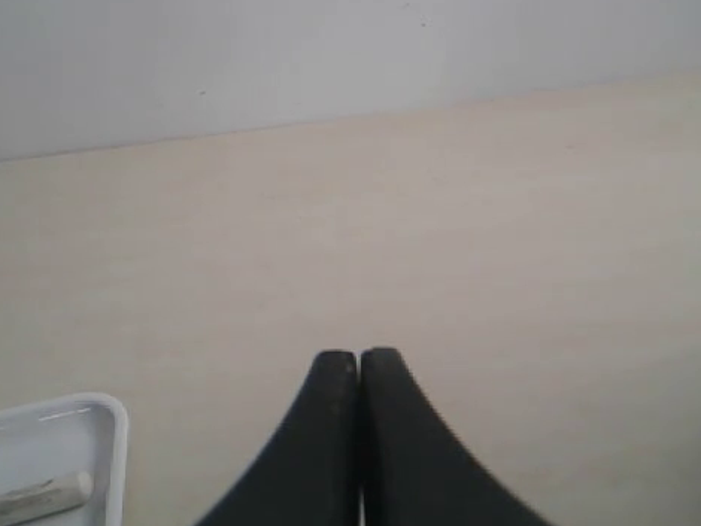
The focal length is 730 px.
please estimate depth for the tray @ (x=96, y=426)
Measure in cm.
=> 38.8
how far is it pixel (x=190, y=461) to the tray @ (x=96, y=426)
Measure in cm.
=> 5.8
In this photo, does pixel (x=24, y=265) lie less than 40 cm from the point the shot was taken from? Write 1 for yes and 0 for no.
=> 0
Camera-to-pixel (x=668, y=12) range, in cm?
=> 65.3
